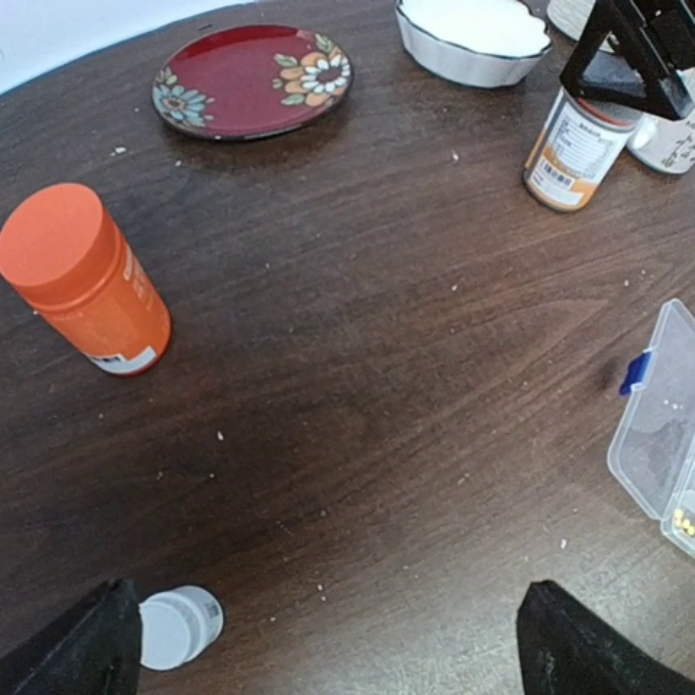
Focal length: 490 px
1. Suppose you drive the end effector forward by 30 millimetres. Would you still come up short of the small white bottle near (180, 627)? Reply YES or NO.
YES
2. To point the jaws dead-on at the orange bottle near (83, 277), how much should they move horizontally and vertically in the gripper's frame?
99 millimetres left, 45 millimetres up
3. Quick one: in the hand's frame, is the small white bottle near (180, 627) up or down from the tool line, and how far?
76 millimetres down
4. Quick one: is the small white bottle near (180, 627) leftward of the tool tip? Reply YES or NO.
YES
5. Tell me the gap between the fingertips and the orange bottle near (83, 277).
about 154 millimetres
